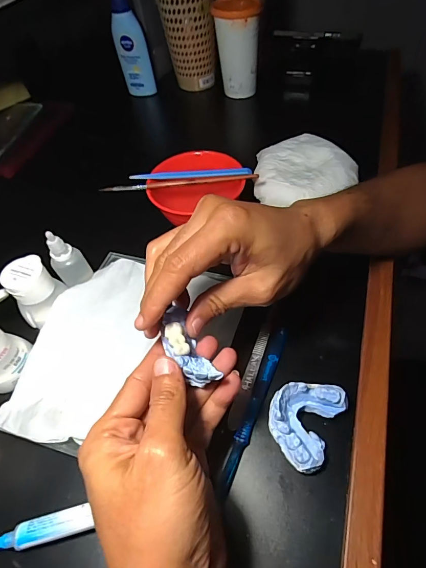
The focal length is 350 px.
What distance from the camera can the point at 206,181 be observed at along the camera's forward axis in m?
0.402

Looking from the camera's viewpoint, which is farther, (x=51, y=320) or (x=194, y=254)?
(x=51, y=320)

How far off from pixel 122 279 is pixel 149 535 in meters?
0.244

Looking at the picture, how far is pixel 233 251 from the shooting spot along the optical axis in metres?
0.225

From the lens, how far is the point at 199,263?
21.7cm

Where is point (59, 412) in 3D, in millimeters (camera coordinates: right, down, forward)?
(-123, 105, 295)

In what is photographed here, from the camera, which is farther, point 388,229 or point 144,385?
point 388,229

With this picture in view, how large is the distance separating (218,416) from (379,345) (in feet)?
0.539

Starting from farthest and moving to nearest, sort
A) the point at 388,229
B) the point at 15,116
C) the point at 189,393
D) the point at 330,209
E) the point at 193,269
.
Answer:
the point at 15,116
the point at 388,229
the point at 330,209
the point at 189,393
the point at 193,269

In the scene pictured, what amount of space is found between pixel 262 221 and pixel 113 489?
172 millimetres

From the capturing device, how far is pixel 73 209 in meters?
0.695

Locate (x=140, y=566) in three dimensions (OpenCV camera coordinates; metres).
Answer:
(-0.032, 0.126, 0.158)

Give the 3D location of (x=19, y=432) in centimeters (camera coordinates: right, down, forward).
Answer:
(-14.6, 11.4, 27.9)

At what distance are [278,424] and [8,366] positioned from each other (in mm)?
233

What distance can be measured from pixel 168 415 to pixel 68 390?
0.153m

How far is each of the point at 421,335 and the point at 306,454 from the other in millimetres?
1147

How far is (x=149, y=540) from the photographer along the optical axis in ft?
0.525

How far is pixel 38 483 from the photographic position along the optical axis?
1.034ft

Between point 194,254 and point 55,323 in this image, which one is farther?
point 55,323

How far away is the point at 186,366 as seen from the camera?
228 mm

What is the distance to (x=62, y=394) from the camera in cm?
30.6

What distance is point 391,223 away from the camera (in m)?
0.299

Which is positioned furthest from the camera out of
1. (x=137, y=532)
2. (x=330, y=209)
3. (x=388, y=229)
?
(x=388, y=229)
